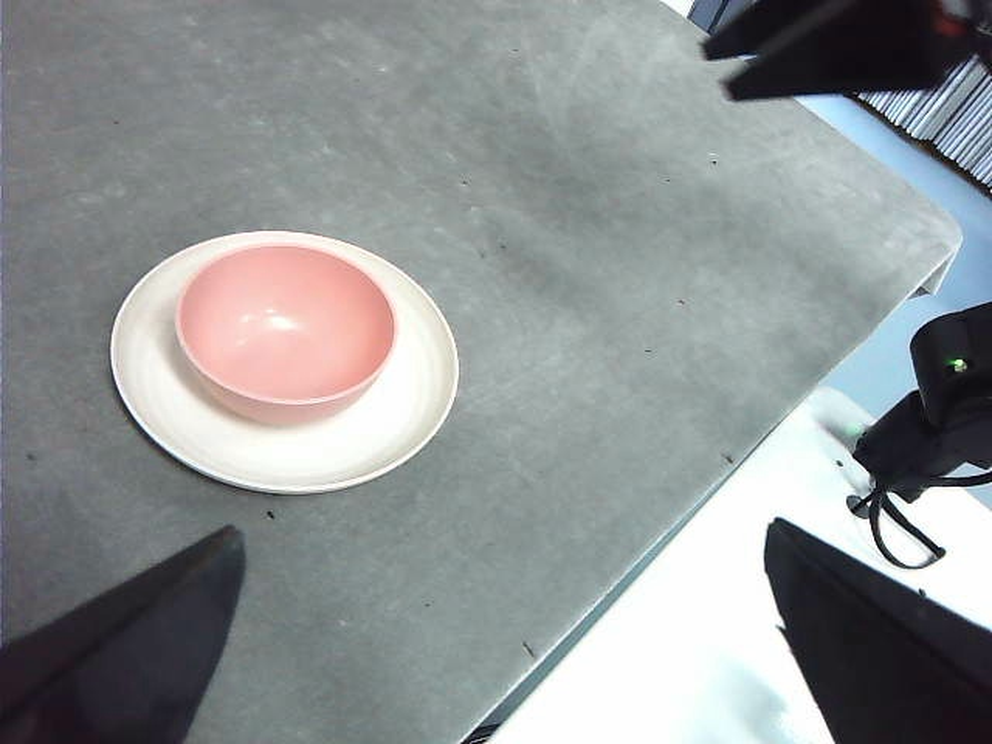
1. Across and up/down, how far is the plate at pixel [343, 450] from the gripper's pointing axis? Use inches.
Move the gripper 3.9 inches left and 4.8 inches down.
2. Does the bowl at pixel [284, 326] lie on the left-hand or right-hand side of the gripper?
Left, that's it.
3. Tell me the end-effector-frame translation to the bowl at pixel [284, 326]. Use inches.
Measured from the fingertips in the tool frame, the bowl at pixel [284, 326] lies 5.9 inches left, 2.5 inches down and 13.6 inches forward.
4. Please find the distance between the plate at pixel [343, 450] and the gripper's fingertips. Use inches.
The plate at pixel [343, 450] is 12.5 inches away.
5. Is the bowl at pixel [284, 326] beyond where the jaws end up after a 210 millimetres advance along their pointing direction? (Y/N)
Y
